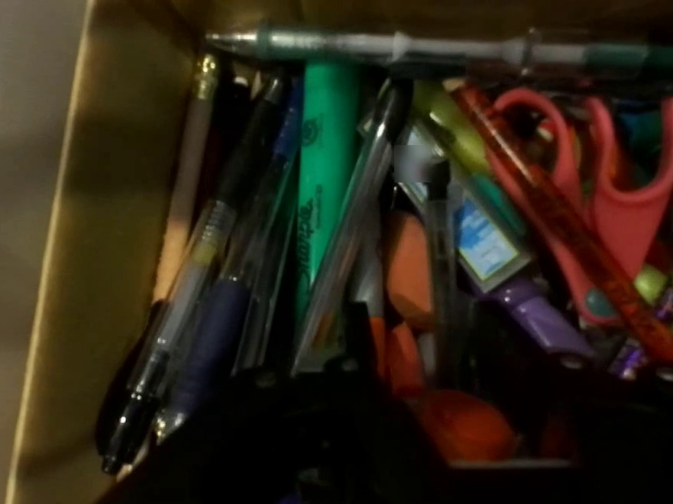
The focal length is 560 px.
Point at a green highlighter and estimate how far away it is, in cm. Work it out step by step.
Position in the image: (330, 115)
Endpoints: (299, 190), (344, 193)
Span in pixels = sqrt((344 - 299)^2 + (193 - 190)^2) = 45 px
Actual span ≈ 1.5 cm
Depth = focal length * actual span / span in pixels = 560 * 1.5 / 45 = 18.7 cm
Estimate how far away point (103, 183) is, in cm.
14.2
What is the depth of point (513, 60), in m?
0.15
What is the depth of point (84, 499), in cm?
15.1
